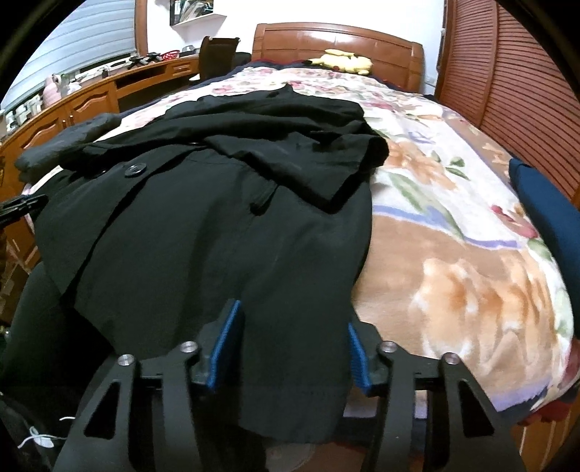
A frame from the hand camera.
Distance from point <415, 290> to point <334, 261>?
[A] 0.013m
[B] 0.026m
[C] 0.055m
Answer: [C] 0.055m
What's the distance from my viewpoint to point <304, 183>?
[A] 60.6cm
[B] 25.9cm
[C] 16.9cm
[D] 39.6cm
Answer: [C] 16.9cm
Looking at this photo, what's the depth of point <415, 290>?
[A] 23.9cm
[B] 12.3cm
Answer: [B] 12.3cm
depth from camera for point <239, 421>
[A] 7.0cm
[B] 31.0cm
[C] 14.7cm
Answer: [A] 7.0cm
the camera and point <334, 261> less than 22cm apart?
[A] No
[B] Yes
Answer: [B] Yes
